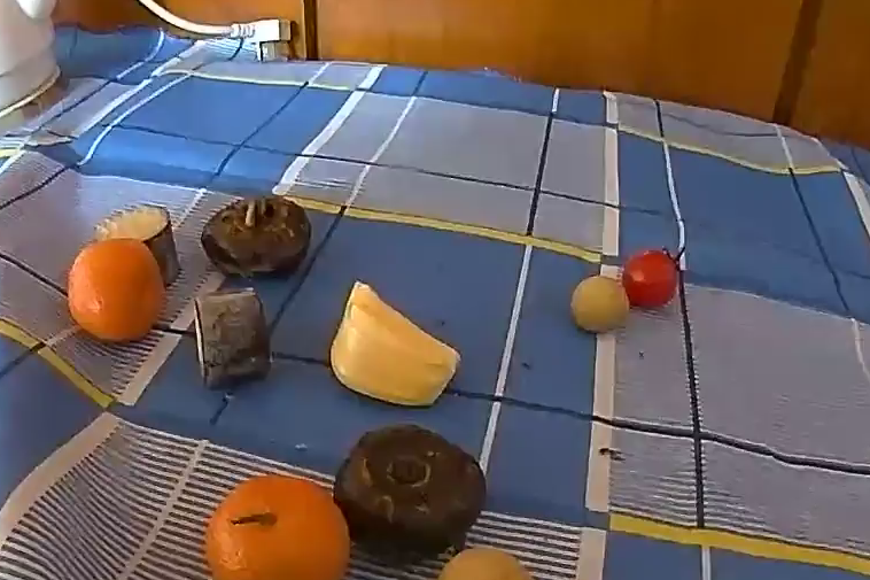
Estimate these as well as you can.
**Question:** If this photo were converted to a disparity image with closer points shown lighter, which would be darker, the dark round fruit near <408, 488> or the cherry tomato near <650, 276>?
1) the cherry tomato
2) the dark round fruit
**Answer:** 1

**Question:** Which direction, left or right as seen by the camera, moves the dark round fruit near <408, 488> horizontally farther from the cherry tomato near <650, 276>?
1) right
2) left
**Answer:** 2

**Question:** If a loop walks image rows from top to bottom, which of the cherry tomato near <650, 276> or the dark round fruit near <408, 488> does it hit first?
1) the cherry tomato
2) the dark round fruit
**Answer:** 1

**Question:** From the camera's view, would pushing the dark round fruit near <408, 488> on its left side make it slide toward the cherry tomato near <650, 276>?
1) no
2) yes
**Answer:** 2

